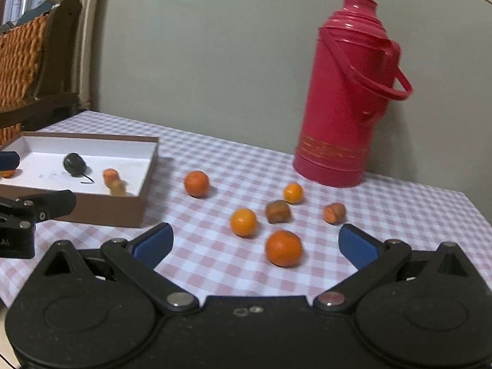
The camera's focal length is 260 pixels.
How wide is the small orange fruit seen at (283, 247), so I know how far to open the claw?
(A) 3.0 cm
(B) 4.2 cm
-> B
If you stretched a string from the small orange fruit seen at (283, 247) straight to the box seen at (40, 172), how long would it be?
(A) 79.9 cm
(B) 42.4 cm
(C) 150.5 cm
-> B
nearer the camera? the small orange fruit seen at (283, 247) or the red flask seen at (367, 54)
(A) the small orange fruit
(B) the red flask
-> A
